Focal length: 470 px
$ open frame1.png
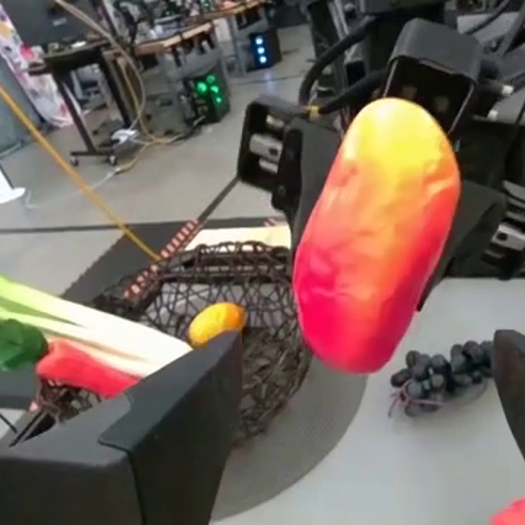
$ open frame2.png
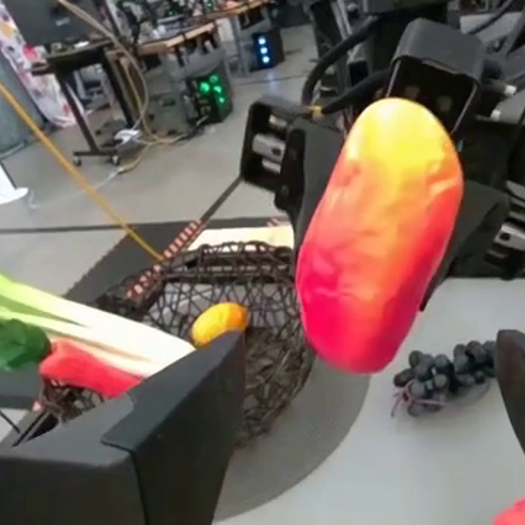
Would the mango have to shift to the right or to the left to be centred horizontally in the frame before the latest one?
left
